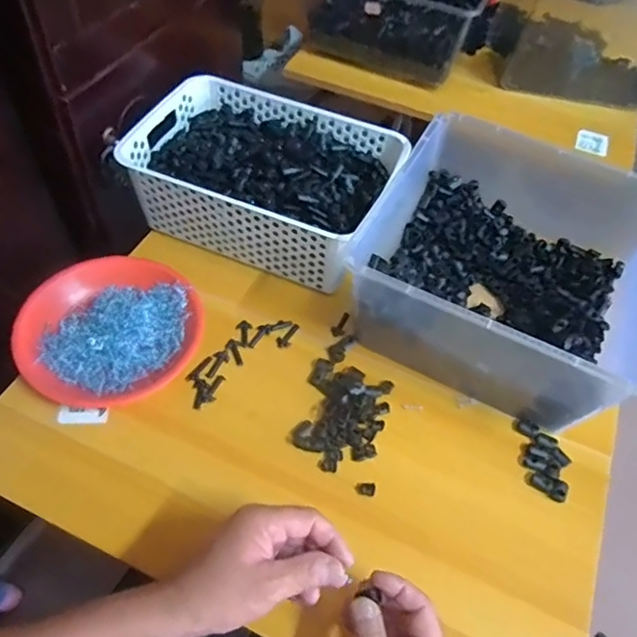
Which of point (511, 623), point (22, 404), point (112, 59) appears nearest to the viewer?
point (511, 623)

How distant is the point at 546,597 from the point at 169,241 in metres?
0.57

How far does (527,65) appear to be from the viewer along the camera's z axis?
37.53 inches

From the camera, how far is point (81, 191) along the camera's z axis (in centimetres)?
63.9

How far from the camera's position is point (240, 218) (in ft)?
1.98

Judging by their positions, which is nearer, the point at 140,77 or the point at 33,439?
the point at 33,439

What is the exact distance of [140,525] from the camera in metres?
0.49

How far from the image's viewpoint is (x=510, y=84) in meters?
0.98

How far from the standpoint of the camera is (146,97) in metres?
0.71

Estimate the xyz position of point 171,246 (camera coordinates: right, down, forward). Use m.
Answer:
(-0.190, -0.092, 0.699)

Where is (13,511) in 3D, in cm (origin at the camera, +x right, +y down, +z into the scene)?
(-47.3, 30.0, 81.7)

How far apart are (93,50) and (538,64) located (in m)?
0.72

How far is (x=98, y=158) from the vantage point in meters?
0.66

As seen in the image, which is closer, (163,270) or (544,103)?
(163,270)

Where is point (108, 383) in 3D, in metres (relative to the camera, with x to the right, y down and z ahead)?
(-0.217, 0.067, 0.550)

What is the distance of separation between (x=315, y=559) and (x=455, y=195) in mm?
493

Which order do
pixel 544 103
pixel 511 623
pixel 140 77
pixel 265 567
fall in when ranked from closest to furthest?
pixel 265 567 < pixel 511 623 < pixel 140 77 < pixel 544 103

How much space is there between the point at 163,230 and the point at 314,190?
20.0cm

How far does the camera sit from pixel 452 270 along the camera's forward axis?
26.97 inches

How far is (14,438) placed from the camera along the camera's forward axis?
0.51m

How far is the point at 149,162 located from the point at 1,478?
397mm

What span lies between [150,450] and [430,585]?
29.5 cm

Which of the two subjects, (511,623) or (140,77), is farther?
(140,77)
